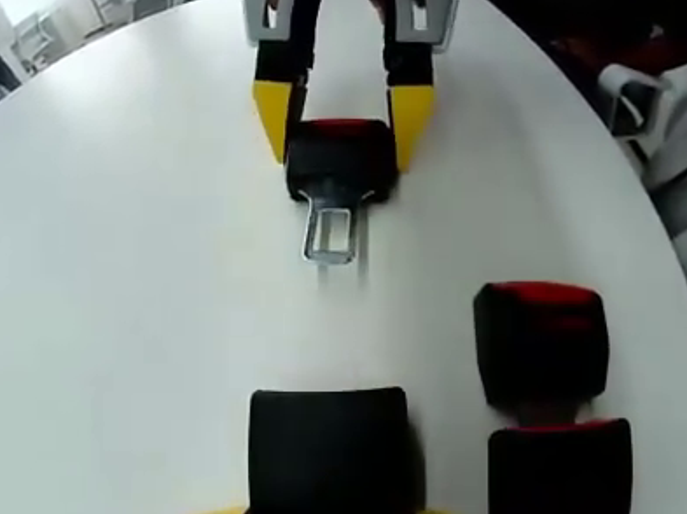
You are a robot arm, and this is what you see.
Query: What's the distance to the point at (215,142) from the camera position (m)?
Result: About 0.215 m.
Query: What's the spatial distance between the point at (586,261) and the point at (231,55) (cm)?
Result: About 30.8 cm.
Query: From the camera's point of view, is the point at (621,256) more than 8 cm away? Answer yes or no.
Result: Yes.
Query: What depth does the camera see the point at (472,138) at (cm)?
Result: About 20.6 cm.
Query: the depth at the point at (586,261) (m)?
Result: About 0.160 m.
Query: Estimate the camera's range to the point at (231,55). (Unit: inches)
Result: About 11.2 in.
